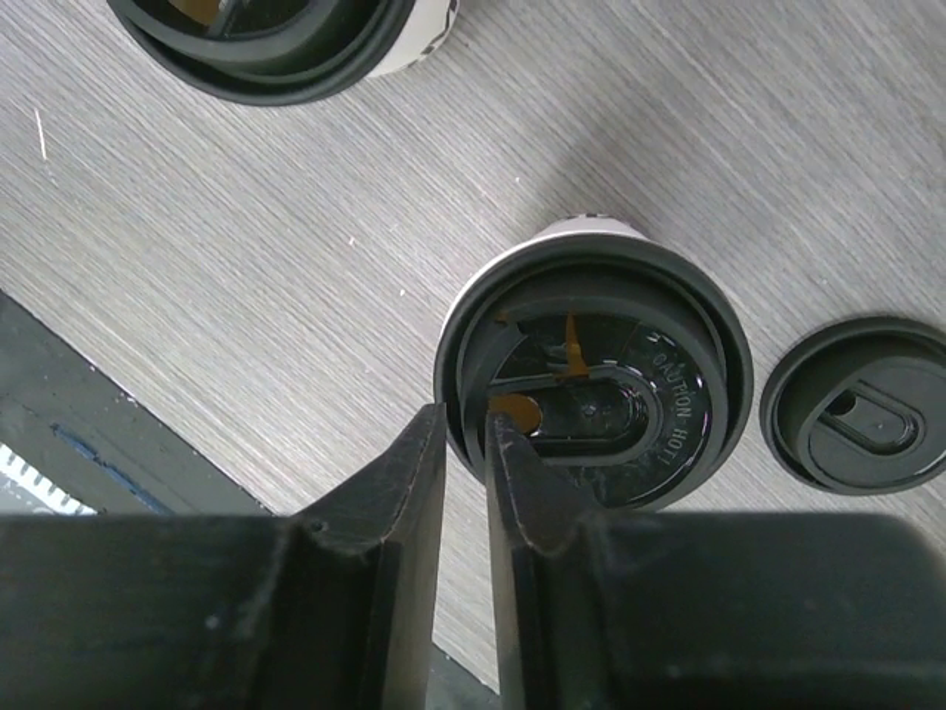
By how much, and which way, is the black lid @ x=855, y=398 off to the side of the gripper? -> 16.9 cm to the right.
